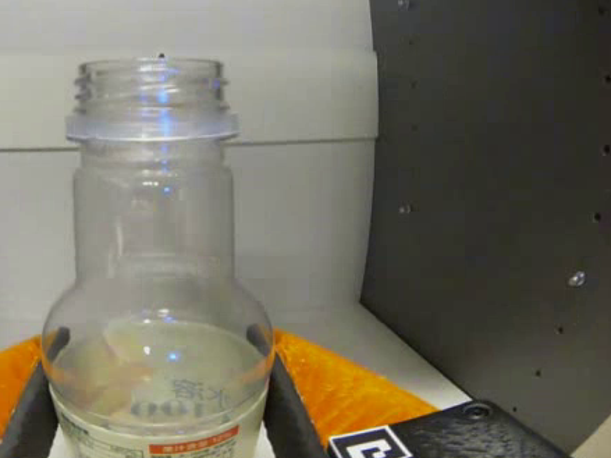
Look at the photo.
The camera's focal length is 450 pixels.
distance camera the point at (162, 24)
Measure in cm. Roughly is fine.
27 cm
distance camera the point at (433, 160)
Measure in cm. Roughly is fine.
28 cm
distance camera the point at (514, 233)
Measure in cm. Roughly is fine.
22 cm
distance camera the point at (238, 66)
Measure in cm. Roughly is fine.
29 cm
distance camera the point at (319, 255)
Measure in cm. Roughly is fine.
37 cm
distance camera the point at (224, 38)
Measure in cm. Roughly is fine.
29 cm
